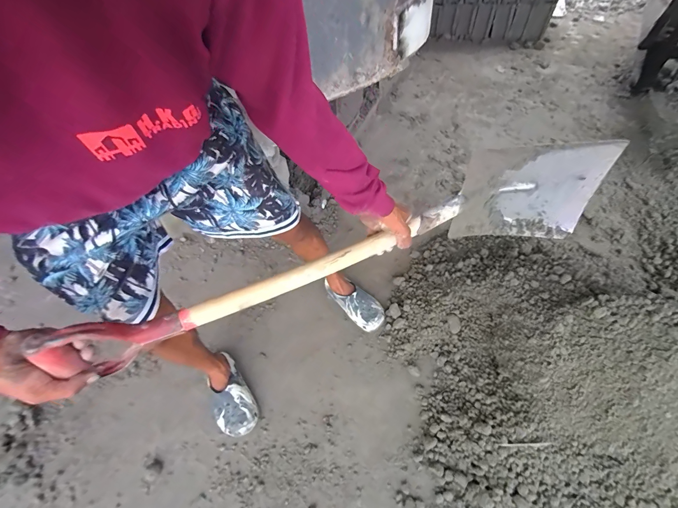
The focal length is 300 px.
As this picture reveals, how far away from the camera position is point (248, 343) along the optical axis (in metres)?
1.050

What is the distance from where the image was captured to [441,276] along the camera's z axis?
1.046 meters

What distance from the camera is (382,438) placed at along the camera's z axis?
2.791ft

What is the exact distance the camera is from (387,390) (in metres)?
0.924

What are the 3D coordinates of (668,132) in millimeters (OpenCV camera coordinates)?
(1678, -619, 1538)

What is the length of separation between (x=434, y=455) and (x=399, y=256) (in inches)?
26.77

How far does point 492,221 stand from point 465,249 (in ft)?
1.259

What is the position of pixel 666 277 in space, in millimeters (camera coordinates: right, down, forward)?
(1148, 84, 1059)

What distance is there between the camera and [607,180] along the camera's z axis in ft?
4.699

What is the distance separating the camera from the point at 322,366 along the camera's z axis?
0.984m

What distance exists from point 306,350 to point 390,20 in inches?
42.02

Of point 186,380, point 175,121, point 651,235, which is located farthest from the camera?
point 651,235

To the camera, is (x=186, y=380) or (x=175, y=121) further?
(x=186, y=380)

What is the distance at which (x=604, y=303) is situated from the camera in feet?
2.284

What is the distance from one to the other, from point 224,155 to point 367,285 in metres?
0.796

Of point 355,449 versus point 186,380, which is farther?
point 186,380

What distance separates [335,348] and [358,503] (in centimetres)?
41.0

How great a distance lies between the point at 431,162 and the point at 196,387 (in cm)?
145.1

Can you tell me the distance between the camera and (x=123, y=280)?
20.13 inches

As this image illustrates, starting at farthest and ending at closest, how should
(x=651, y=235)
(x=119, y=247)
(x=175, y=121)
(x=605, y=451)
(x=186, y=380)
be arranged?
(x=651, y=235)
(x=186, y=380)
(x=605, y=451)
(x=119, y=247)
(x=175, y=121)

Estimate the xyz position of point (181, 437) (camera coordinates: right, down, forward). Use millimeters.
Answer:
(-478, 557, 914)

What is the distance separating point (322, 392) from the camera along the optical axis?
936 mm

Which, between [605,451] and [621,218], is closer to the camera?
[605,451]
